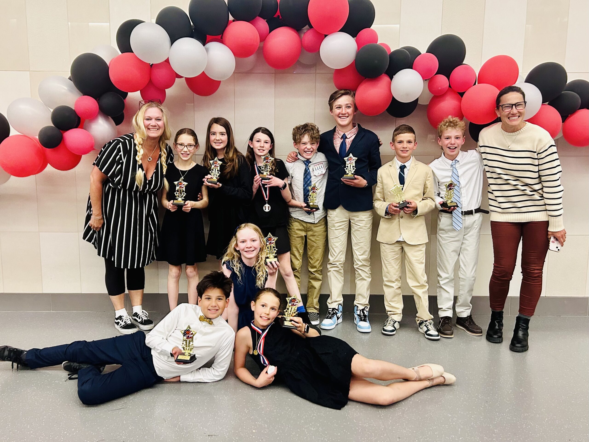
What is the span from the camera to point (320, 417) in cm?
218

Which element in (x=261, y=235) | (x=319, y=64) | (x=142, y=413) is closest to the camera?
(x=142, y=413)

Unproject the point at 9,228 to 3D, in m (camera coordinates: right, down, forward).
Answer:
(-2.69, 0.07, 3.72)

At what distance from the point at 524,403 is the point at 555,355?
0.87 metres

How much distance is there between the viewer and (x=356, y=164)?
10.8 ft

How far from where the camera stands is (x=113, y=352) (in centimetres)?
249

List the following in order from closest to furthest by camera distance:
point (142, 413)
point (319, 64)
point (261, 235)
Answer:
1. point (142, 413)
2. point (261, 235)
3. point (319, 64)

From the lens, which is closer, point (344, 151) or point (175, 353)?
point (175, 353)

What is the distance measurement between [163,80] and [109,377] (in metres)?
2.20

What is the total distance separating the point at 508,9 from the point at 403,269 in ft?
8.20

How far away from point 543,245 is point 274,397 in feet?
7.46

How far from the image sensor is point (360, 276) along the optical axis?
11.2 feet

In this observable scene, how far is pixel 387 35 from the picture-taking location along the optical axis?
3523 millimetres

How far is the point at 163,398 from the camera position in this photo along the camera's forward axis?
2354mm

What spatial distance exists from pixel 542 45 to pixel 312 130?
2.24 meters

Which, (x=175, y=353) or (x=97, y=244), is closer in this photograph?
(x=175, y=353)

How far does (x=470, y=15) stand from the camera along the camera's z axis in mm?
3500

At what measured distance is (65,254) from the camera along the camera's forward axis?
376 centimetres

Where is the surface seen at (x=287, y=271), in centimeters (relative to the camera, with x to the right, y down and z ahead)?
(-6, 43, 337)

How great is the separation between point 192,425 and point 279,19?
120 inches

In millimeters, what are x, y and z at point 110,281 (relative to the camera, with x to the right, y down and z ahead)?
(-1548, 511, 3326)

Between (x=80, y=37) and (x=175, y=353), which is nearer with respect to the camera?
(x=175, y=353)

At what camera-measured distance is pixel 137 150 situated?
10.1 feet
